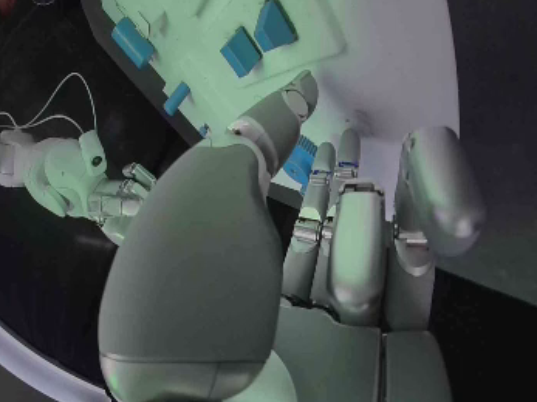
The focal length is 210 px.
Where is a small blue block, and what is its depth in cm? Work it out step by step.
Location: (240, 51)
Edges: (230, 37), (252, 69)
Size in pixels = √((252 - 230)² + (69 - 37)²) = 39 px
Actual size ≈ 2.2 cm
Distance = focal length × actual size / size in pixels = 210 × 2.2 / 39 = 11.8 cm
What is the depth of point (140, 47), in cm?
22.8
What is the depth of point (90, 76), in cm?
75.7
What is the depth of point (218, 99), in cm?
24.1
